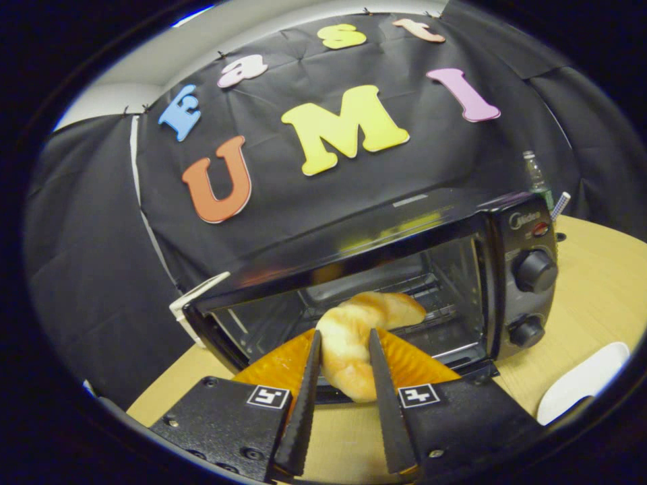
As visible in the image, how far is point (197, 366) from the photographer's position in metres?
0.359

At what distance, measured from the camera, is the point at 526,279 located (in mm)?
106

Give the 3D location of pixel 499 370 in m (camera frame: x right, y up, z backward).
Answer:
(0.193, -0.164, -0.135)

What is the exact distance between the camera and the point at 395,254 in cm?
12.7

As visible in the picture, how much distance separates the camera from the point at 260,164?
655 millimetres

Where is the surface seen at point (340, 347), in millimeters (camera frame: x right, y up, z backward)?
(9, -73, -118)

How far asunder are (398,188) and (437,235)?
0.512 metres

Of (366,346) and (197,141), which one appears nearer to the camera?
(366,346)

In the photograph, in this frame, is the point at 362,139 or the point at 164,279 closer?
the point at 362,139

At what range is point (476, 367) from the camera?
5.64 inches

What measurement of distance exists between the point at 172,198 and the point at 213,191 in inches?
10.10

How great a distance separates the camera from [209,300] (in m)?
0.174

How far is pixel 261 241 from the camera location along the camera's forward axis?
70.1 cm

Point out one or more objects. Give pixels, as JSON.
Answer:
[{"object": "white plate", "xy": [580, 380]}]

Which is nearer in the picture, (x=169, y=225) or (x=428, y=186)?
(x=428, y=186)

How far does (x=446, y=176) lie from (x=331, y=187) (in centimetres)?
35.0

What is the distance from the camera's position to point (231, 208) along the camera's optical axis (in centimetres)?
70.2

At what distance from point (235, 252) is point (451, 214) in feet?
2.373
